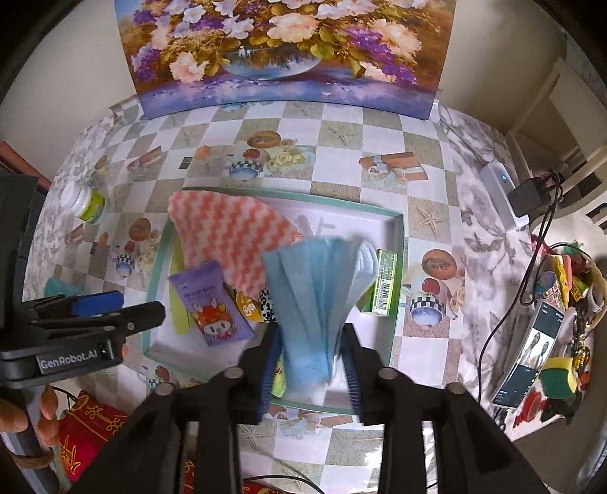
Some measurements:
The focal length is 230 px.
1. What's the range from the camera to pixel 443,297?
26.1 centimetres.
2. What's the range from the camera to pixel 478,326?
24.8 centimetres.
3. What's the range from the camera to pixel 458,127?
31.9 centimetres.
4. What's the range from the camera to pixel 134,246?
29.7 centimetres.
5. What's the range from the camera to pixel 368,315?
25.8 centimetres.
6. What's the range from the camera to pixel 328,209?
28.2 centimetres.
